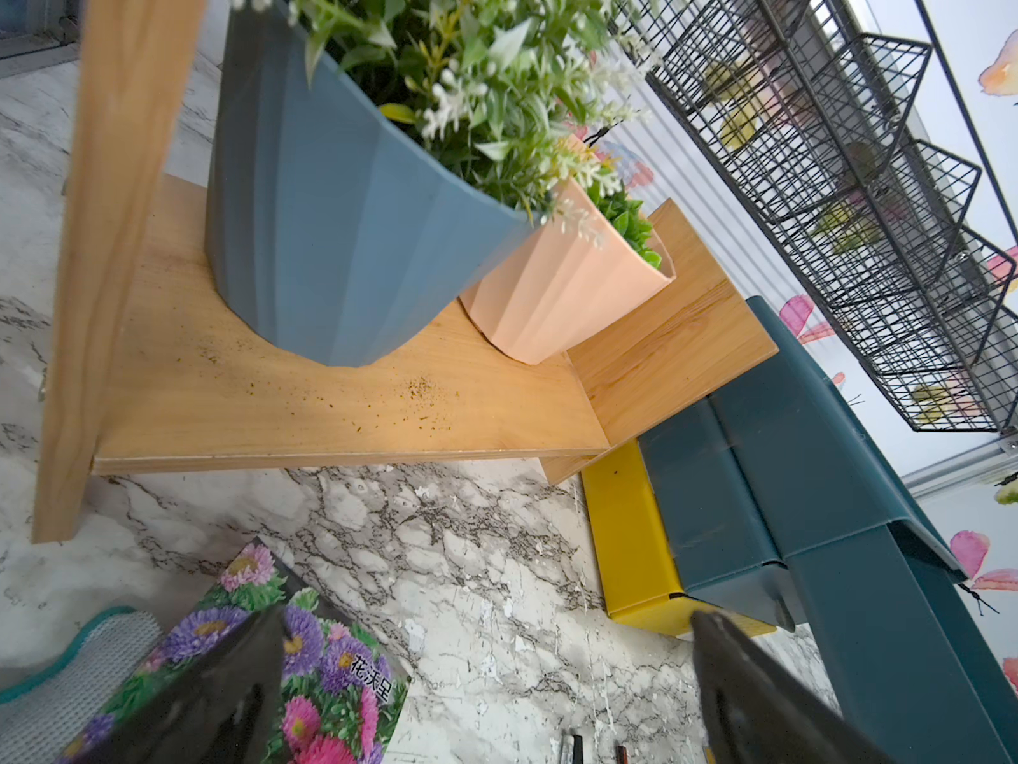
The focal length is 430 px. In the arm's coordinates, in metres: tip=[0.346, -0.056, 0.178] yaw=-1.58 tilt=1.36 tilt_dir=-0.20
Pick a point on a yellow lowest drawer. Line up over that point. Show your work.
Yellow lowest drawer: at (642, 587)
Spot straight below the gripper: (237, 750)
Gap right in the image ≈ 0.260 m
Gap up in the image ≈ 0.118 m
Image right, in the arm's axes = (cos(yaw), sin(yaw)) = (cos(-1.58), sin(-1.58)) = (-0.009, -1.000)
Image up, in the arm's axes = (-sin(yaw), cos(yaw)) = (1.000, -0.009)
Move = gap right * image right + gap up * image up = 0.260 * (-0.009, -1.000) + 0.118 * (1.000, -0.009) = (0.116, -0.261) m
Goal = tip + move = (0.346, -0.056) + (0.116, -0.261) = (0.462, -0.317) m
Length of the move = sqrt(0.116^2 + (-0.261)^2) = 0.286 m
Lined up before the move (within 0.02 m)? 0.286 >= 0.02, so no
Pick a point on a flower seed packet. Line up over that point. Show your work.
Flower seed packet: at (345, 688)
Spot straight below the gripper: (237, 750)
Gap right in the image ≈ 0.036 m
Gap up in the image ≈ 0.023 m
Image right, in the arm's axes = (cos(yaw), sin(yaw)) = (cos(-1.58), sin(-1.58)) = (-0.009, -1.000)
Image up, in the arm's axes = (-sin(yaw), cos(yaw)) = (1.000, -0.009)
Move = gap right * image right + gap up * image up = 0.036 * (-0.009, -1.000) + 0.023 * (1.000, -0.009) = (0.023, -0.036) m
Goal = tip + move = (0.346, -0.056) + (0.023, -0.036) = (0.369, -0.092) m
Length of the move = sqrt(0.023^2 + (-0.036)^2) = 0.043 m
Lined up before the move (within 0.02 m)? 0.043 >= 0.02, so no
